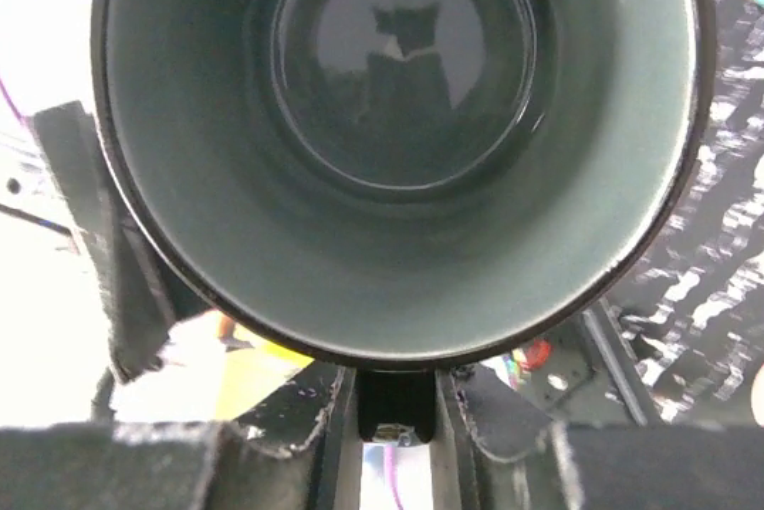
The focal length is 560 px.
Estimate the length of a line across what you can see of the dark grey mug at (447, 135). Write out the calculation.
True size ~ 9.4 cm
Edge pixels: (100, 135), (699, 135)
Size in pixels = 699 - 100 = 599 px
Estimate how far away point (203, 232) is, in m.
0.101
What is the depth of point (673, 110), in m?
0.088
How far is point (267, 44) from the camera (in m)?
0.133
